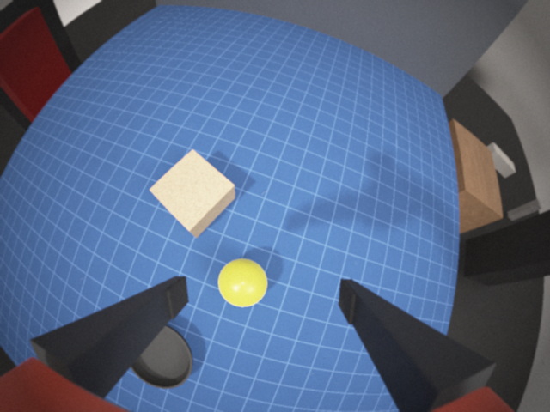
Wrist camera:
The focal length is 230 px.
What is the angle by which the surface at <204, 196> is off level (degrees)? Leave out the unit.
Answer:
0
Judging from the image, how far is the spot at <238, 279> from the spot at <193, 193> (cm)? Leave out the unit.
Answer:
11
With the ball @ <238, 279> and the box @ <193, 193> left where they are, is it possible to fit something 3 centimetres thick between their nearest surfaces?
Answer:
yep
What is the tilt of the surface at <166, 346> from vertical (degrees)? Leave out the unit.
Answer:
90
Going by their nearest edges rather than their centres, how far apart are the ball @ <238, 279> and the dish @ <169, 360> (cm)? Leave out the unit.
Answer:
7
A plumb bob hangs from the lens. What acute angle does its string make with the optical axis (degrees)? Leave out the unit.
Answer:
21
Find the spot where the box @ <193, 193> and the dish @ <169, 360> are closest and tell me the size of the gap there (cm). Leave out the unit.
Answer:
12
